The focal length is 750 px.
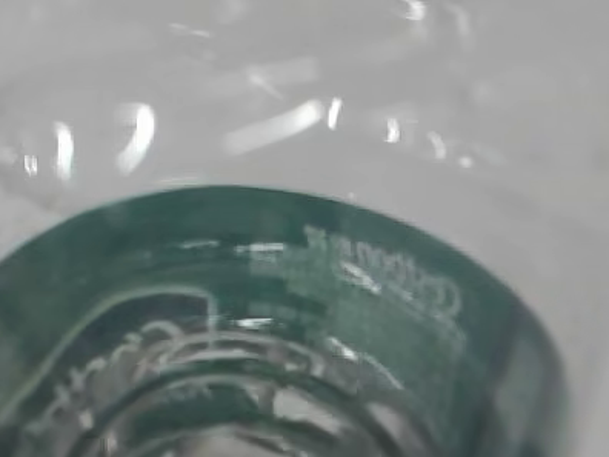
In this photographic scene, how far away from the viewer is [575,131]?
0.355m

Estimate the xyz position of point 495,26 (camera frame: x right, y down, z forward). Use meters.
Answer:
(0.083, -0.088, 0.343)

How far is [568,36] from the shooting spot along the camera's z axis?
334mm

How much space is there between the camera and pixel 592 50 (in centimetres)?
33.2

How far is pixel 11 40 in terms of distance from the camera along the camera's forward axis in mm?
368

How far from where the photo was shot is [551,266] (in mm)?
397

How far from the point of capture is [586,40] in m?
0.332

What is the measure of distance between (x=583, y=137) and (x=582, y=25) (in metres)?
0.051

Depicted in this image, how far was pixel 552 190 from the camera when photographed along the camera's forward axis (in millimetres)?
374

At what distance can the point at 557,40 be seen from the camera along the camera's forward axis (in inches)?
13.25

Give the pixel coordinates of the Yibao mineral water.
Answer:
[249,280]

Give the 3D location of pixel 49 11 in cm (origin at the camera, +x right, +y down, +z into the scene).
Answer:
(-12.4, -10.5, 36.0)

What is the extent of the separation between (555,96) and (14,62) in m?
0.259
